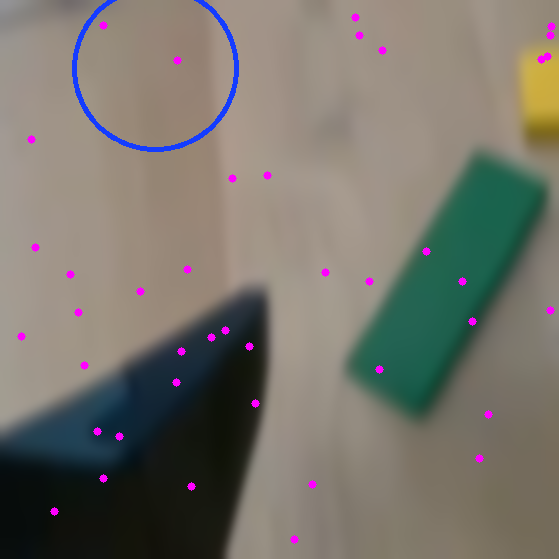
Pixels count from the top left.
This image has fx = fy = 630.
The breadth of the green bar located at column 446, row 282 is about 2.5 cm.
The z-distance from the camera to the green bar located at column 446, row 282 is 17.2 cm.
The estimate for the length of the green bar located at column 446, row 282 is 7.4 cm.
